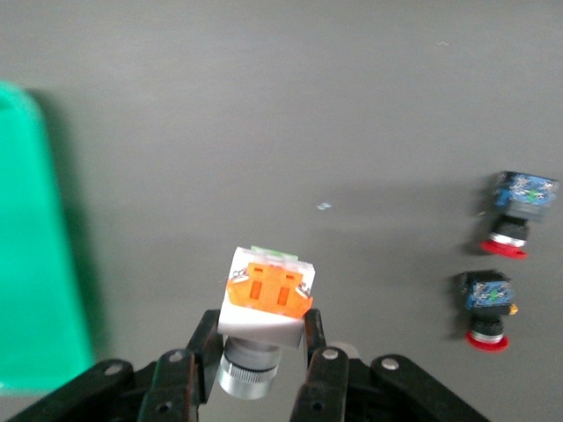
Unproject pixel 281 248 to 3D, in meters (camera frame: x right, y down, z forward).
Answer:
(-0.002, 0.035, 0.355)

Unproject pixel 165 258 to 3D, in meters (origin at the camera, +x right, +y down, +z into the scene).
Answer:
(-0.127, 0.046, 0.365)

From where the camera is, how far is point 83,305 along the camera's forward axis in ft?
1.266

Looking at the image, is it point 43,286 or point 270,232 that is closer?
point 270,232

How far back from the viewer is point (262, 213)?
13.62 inches

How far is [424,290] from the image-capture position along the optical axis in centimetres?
35.8

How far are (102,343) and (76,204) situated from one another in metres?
0.169

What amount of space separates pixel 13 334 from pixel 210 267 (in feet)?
0.854

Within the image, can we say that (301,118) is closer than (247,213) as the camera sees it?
Yes

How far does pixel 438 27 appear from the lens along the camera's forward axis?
0.962ft

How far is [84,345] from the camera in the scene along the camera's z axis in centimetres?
37.2

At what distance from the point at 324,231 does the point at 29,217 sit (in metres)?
0.312

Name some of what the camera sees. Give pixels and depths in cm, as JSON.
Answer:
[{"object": "white-bodied button", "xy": [266, 299], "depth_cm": 14.6}]

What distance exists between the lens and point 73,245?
1.202 feet

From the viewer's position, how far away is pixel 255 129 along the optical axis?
325 millimetres

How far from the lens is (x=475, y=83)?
0.994ft

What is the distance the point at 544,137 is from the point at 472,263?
0.441 ft

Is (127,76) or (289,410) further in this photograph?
(289,410)
